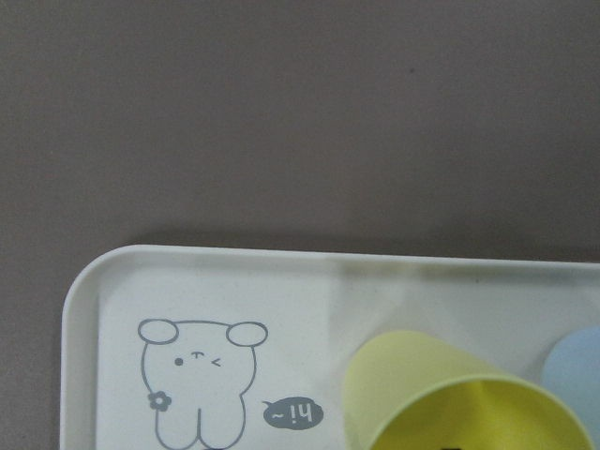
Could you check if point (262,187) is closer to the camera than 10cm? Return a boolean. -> False
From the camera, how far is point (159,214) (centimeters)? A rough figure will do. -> About 20cm from the camera.
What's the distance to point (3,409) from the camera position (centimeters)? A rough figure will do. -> 20cm.
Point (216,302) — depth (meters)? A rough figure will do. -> Around 0.20m.
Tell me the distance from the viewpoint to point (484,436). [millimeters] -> It's about 186mm away.
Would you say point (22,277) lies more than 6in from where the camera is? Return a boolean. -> True
